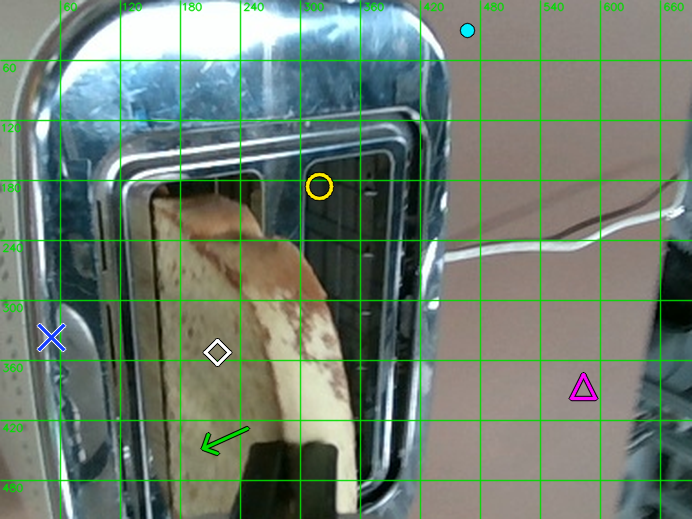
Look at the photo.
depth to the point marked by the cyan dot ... 48.5 centimetres
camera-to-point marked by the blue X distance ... 19.1 centimetres
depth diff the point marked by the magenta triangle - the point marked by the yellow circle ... 47.4 centimetres
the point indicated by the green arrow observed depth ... 19.5 centimetres
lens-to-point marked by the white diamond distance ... 17.6 centimetres
